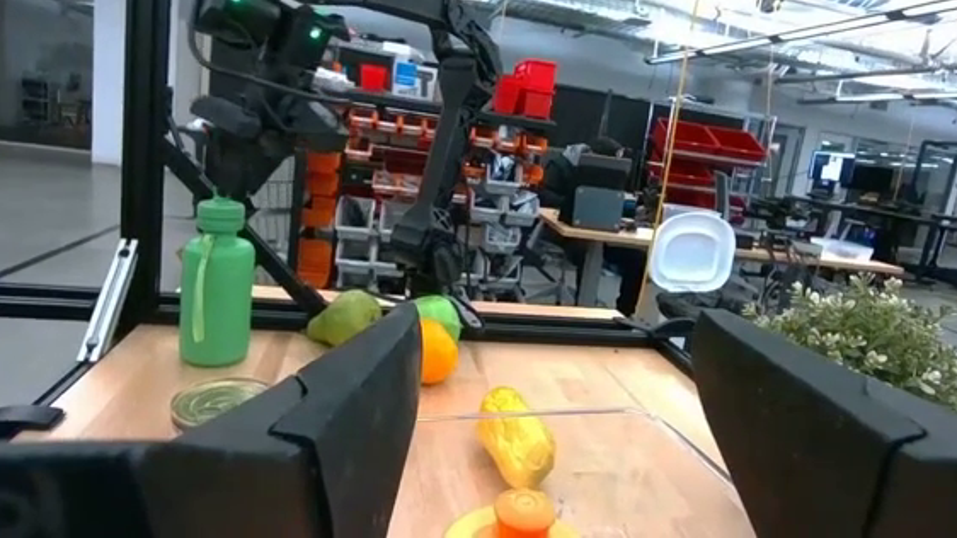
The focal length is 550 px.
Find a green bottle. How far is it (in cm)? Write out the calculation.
Position in the image: (217, 257)
Opposite edges: (213, 367), (221, 198)
Apparent size = sqrt((221 - 213)^2 + (367 - 198)^2) = 169 px
Actual size: about 18.2 cm
Distance = focal length * actual size / apparent size = 550 * 18.2 / 169 = 59.2 cm
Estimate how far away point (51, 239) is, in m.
3.273
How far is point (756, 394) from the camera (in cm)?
8.2
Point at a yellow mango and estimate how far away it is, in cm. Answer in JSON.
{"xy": [516, 438], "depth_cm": 47.7}
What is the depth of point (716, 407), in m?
0.095
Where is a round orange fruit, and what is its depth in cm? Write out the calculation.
Position in the image: (440, 348)
Opposite edges: (439, 322), (439, 382)
Apparent size = 382 - 322 = 60 px
Actual size: about 6.7 cm
Distance = focal length * actual size / apparent size = 550 * 6.7 / 60 = 61.4 cm
